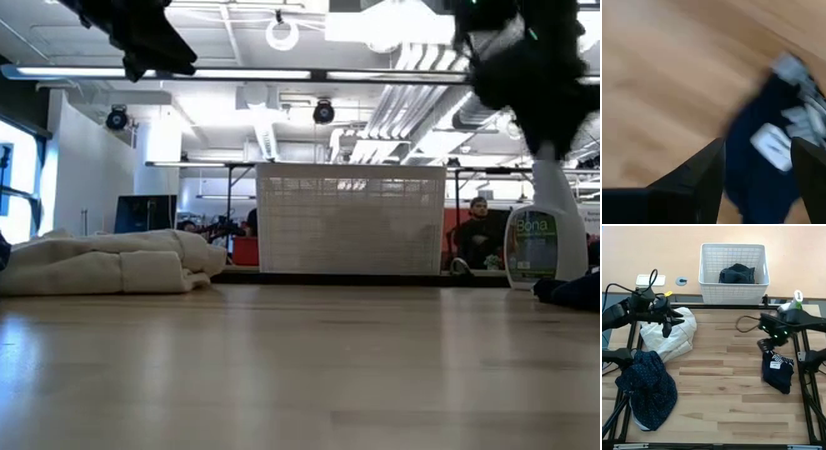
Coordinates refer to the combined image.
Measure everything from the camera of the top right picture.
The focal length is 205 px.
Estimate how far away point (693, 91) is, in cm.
26.4
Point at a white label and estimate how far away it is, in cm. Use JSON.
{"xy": [769, 146], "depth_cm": 24.5}
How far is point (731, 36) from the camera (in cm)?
23.9
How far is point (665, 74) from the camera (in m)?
0.260
